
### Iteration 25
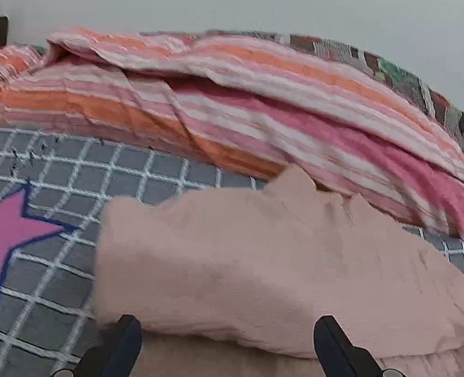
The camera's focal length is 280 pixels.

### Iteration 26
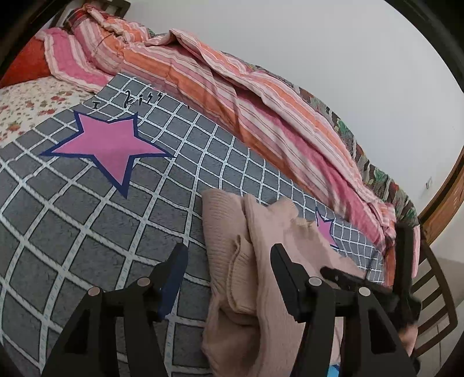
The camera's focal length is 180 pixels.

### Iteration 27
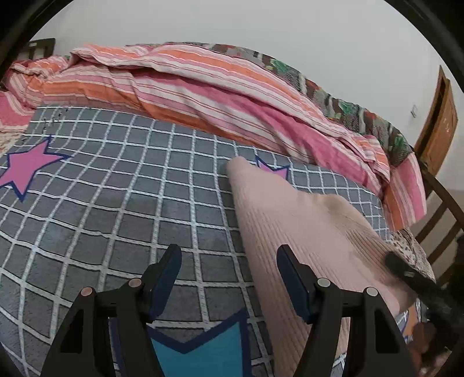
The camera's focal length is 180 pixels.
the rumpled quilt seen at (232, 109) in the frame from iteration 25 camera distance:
14.0 inches.
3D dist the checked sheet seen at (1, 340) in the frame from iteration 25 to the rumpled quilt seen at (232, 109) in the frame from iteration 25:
13.3 inches.
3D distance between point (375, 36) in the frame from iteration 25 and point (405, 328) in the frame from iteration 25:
22.0 inches.
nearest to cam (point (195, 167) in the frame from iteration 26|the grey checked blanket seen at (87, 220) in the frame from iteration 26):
The grey checked blanket seen at (87, 220) in the frame from iteration 26.
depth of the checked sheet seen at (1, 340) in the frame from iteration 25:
4.5 inches.
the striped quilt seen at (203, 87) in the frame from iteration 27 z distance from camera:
12.2 inches.
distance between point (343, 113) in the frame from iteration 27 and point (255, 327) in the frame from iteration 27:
25.8 inches.
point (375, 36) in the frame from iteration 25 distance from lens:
19.3 inches.
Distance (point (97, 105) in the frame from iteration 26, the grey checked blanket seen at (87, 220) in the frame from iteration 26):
9.6 inches.
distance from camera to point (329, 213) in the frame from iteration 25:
12.8 inches.
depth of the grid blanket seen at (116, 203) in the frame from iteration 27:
7.0 inches.
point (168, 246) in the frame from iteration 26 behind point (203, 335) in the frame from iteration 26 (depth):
1.6 inches.
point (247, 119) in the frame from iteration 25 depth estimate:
13.9 inches.
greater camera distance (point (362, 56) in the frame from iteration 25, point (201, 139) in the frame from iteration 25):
Point (362, 56) in the frame from iteration 25.
